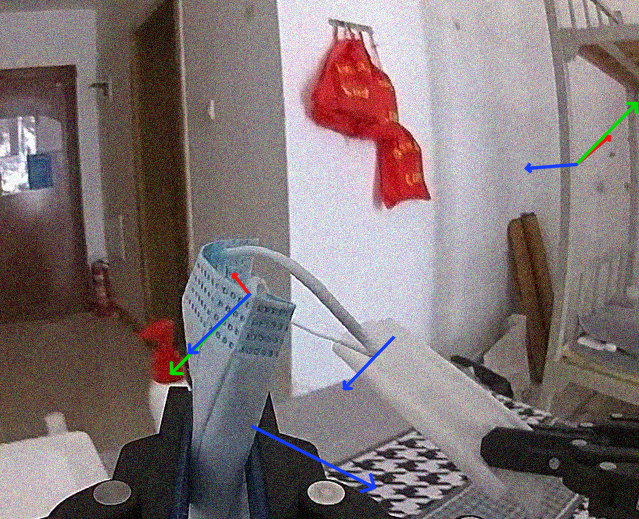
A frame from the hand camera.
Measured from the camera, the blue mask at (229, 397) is 0.3 feet away.
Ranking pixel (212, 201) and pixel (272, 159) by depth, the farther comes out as pixel (212, 201).
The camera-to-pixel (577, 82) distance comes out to 6.8 feet.
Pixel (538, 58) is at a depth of 7.6 feet.
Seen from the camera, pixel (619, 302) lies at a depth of 5.7 feet.
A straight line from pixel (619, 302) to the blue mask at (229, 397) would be 7.0 feet long.
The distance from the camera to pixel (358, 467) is 1.6 feet.
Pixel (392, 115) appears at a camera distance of 5.2 feet.
